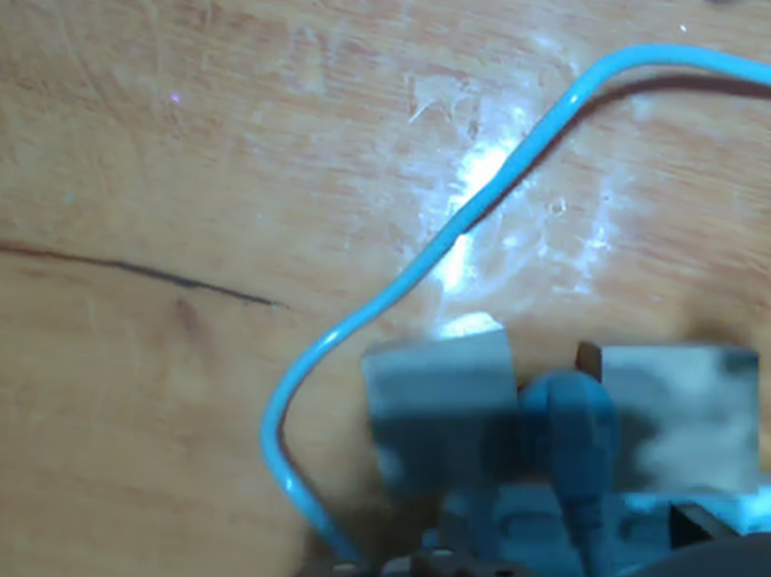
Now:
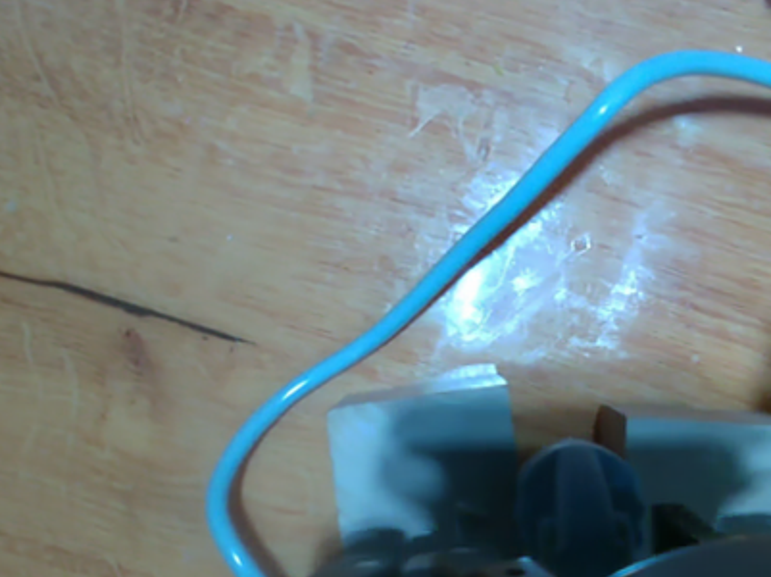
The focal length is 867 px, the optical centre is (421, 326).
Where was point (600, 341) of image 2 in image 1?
[577, 288]
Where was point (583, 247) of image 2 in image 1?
[559, 209]
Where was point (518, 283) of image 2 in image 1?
[507, 243]
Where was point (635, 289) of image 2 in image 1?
[604, 243]
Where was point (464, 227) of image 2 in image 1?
[460, 198]
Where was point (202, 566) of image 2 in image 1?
[255, 494]
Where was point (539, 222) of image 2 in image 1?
[522, 190]
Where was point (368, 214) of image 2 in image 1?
[378, 191]
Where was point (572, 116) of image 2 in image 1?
[547, 99]
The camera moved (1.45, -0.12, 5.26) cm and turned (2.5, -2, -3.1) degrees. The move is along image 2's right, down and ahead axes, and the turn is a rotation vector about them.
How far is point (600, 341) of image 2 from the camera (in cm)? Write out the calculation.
Match in image 1: (577, 288)
Lens distortion: small
With the camera's turn undone = (577, 288) rotated by (-2.5, 2, 3.1) degrees = (609, 335)
Disparity in x = 609 − 600 = 9 px, too small to triangulate
Depth ≈ 27.6 cm
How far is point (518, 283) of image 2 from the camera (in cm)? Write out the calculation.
Match in image 1: (507, 243)
Lens distortion: small
With the camera's turn undone = (507, 243) rotated by (-2.5, 2, 3.1) degrees = (541, 286)
Disparity in x = 541 − 518 = 23 px
Pixels from centre = 541 − 421 = 120 px
Depth = (focal length × move right − pixels from centre × move ahead) ÷ disparity = (867 × 1.45 − 120 × 5.26) ÷ 23 = (1257.15 − 631.2) ÷ 23 = 625.95 ÷ 23 = 27.2 cm
